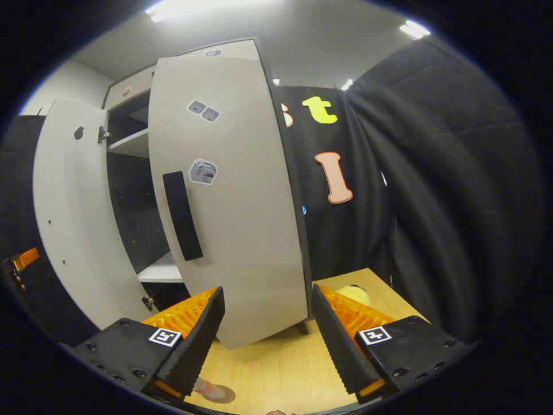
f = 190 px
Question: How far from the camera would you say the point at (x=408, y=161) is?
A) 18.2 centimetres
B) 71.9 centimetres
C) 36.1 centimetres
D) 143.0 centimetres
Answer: B)

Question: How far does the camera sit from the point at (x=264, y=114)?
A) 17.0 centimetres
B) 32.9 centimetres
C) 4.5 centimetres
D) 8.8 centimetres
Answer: B)

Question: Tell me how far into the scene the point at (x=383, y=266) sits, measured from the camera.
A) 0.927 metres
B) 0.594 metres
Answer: A)

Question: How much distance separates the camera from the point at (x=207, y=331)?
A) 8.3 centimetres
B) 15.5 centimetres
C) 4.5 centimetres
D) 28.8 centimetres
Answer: A)

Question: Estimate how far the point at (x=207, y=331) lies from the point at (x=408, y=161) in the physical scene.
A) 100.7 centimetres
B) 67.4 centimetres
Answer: A)

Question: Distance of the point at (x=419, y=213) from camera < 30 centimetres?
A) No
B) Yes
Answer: A)

